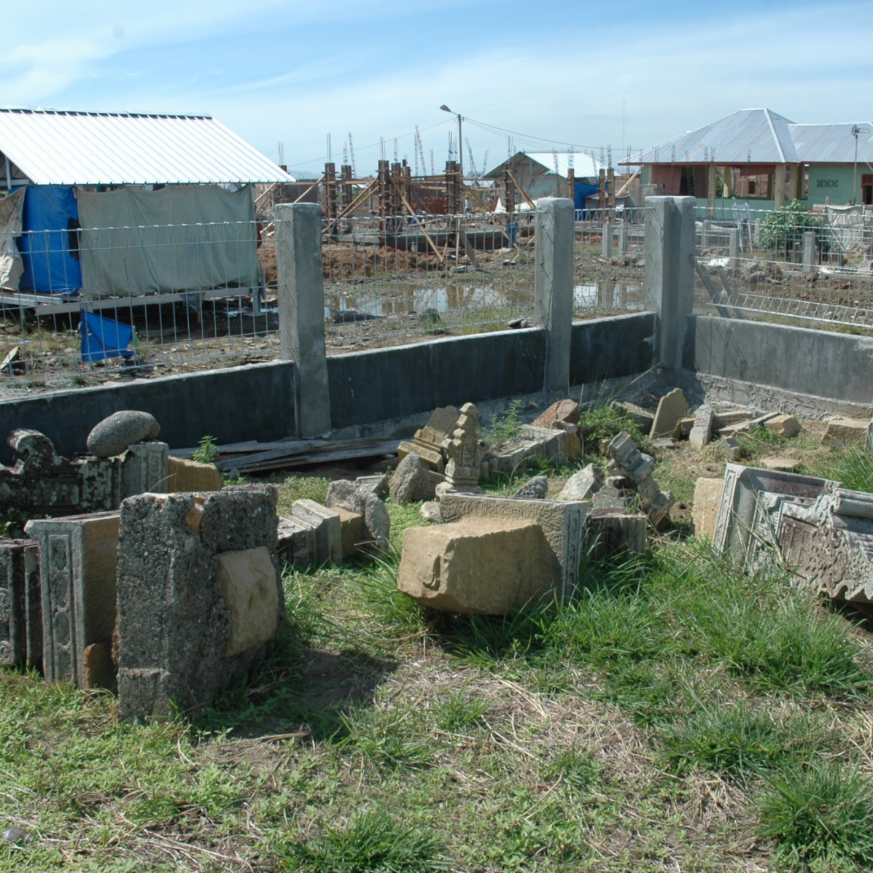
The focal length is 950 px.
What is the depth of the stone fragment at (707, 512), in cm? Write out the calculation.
Endpoints: (709, 477), (702, 537)
True size ≈ 35.8 cm
Size in pixels = √((709 - 702)² + (537 - 477)²) = 60 px
Distance = focal length · true size / size in pixels = 950 · 35.8 / 60 = 566.8 cm
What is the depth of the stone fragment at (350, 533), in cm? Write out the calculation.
Endpoints: (333, 506), (347, 558)
True size ≈ 31.4 cm
Size in pixels = √((347 - 333)² + (558 - 506)²) = 54 px
Distance = focal length · true size / size in pixels = 950 · 31.4 / 54 = 552.4 cm
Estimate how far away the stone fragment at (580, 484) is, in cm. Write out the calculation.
Endpoints: (558, 499), (596, 465)
True size ≈ 34.5 cm
Size in pixels = √((596 - 558)² + (499 - 465)²) = 51 px
Distance = focal length · true size / size in pixels = 950 · 34.5 / 51 = 642.6 cm
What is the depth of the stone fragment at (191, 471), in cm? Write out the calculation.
Endpoints: (166, 478), (221, 478)
True size ≈ 33.4 cm
Size in pixels = 221 - 166 = 55 px
Distance = focal length · true size / size in pixels = 950 · 33.4 / 55 = 576.9 cm
